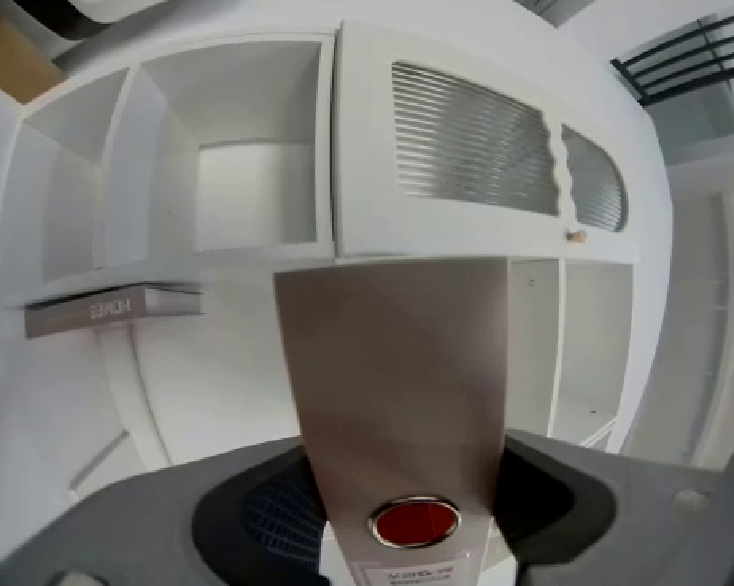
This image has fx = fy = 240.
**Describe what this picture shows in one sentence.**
A gripper holds a brownish, box-like object in front of a white shelving unit with open compartments and a door with ribbed glass panes.

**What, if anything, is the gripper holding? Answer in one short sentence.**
It is holding a brownish, box-like object with a red oval on it.

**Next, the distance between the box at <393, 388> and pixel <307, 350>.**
2.5 cm

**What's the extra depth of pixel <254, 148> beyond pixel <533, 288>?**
9.7 cm

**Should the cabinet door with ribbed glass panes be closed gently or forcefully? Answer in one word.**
Gently

